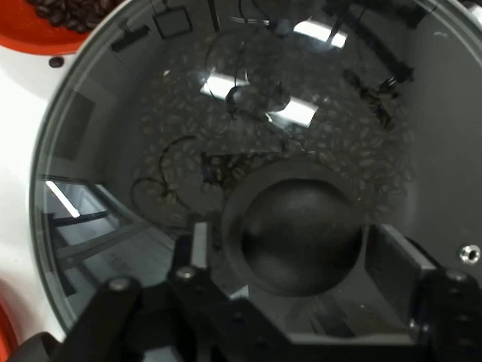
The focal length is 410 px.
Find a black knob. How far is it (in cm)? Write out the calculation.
Pixel: (303, 238)
Edges: (253, 273), (347, 202)
Size in the image = √((347 - 253)² + (273 - 202)²) = 118 px
Real size ≈ 4.6 cm
Depth = focal length · real size / size in the image = 410 · 4.6 / 118 = 16.0 cm
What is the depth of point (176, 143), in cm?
28.1
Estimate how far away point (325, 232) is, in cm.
15.7
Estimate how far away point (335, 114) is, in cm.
27.5
